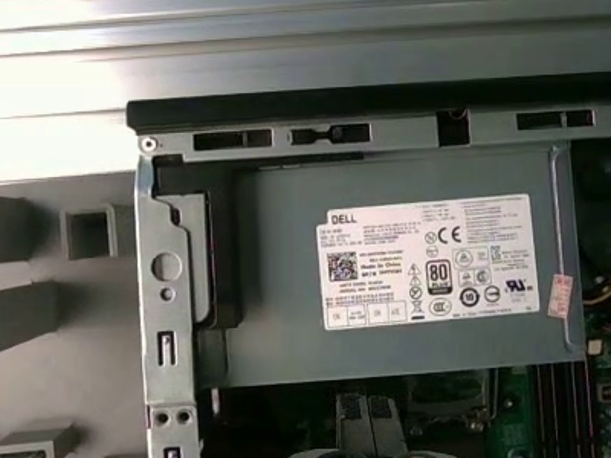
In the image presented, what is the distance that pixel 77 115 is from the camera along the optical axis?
379mm

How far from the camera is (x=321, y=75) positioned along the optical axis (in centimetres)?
37.5

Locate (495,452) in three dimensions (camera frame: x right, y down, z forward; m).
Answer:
(0.111, 0.130, 0.355)

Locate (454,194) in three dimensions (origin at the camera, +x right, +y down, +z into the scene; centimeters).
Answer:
(5.3, -1.2, 21.5)

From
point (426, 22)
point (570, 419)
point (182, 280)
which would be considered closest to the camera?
point (182, 280)

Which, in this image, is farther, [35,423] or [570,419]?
[35,423]

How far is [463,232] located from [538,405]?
0.186 meters

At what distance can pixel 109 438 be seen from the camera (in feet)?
1.229

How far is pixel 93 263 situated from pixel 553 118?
28.0cm

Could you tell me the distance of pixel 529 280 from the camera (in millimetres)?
215

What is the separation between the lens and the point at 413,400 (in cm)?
34.8

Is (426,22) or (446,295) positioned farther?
(426,22)

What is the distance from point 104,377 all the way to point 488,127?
28.0 cm

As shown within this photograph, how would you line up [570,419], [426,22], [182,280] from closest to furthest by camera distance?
[182,280], [570,419], [426,22]

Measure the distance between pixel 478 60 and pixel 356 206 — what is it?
20.7cm

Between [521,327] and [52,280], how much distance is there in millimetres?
280

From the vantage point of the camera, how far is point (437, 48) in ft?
1.225

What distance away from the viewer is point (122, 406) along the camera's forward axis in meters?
0.375

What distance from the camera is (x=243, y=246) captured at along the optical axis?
21.5cm

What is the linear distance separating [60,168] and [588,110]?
0.306 m

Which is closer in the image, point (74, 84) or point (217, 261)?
point (217, 261)

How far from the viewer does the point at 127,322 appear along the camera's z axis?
1.228 feet

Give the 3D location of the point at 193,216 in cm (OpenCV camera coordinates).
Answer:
(-3.7, -0.5, 20.4)
